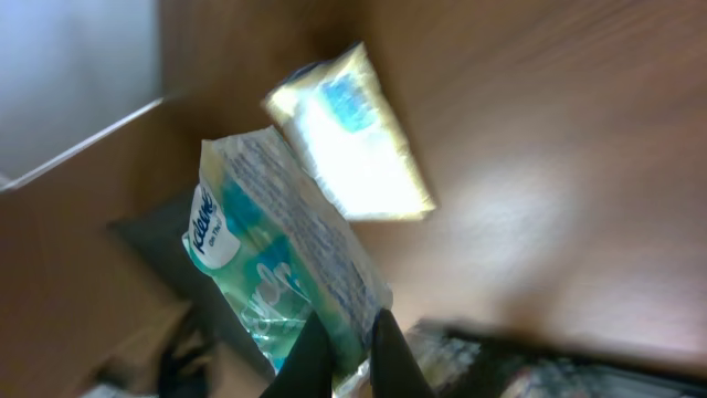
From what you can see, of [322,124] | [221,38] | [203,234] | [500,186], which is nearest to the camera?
[203,234]

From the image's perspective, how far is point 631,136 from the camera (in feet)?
0.804

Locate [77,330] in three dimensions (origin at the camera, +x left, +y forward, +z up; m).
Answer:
(0.628, 0.818, -0.305)

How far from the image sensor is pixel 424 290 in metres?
0.591

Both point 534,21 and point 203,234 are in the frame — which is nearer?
point 203,234

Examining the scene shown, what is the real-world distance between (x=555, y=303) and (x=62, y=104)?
0.874 m

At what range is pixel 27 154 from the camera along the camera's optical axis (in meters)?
0.734

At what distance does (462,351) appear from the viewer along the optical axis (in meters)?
0.579

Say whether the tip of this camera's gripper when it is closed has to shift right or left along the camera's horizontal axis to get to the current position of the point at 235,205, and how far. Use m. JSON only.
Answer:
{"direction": "left", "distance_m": 0.032}

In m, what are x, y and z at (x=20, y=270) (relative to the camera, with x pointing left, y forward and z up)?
(0.732, 0.788, -0.161)

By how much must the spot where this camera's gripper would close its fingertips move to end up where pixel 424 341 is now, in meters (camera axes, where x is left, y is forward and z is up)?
(-0.141, 0.579, -0.235)

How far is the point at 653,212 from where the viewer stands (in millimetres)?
268

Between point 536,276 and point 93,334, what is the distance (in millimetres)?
944

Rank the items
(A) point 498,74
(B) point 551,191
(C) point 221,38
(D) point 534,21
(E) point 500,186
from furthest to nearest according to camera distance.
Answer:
(C) point 221,38 > (E) point 500,186 > (B) point 551,191 > (A) point 498,74 > (D) point 534,21

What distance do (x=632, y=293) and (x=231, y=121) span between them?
638 mm

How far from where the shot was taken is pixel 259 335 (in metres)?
0.108

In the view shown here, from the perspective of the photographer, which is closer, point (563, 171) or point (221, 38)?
point (563, 171)

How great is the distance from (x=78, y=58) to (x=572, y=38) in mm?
715

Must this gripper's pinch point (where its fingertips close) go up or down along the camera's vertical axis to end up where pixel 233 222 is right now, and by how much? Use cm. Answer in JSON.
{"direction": "up", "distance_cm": 2.8}

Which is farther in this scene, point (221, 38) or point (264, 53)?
point (221, 38)

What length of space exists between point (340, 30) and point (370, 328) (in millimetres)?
334

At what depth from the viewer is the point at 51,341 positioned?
0.799 meters

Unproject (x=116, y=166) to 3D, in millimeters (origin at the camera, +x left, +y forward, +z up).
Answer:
(568, 864, 76)

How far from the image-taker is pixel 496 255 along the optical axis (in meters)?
0.418

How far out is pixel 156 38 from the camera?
0.660 m

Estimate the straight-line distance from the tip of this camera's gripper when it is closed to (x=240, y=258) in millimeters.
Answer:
39

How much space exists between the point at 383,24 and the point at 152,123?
782 millimetres
